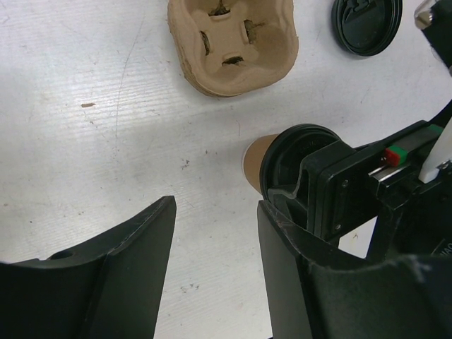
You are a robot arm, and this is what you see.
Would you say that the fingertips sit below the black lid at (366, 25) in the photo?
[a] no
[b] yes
b
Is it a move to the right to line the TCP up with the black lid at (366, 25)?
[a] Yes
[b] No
a
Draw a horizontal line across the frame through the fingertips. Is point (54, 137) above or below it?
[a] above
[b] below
a
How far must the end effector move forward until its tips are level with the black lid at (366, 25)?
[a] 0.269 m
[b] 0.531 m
a
